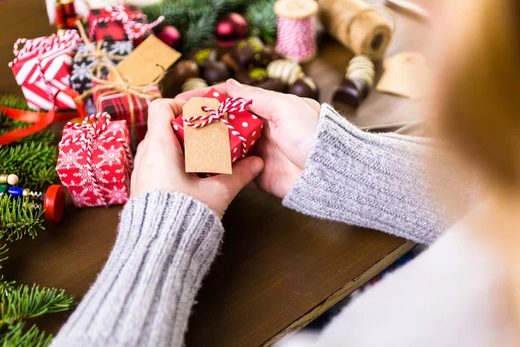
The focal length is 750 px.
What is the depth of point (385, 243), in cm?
68.6
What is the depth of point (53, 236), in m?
0.686
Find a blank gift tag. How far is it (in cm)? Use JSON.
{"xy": [205, 140], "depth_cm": 67.2}
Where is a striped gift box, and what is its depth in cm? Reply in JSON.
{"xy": [46, 69], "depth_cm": 76.7}
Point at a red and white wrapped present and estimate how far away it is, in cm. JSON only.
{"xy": [96, 161], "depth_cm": 68.2}
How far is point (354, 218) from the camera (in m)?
0.691
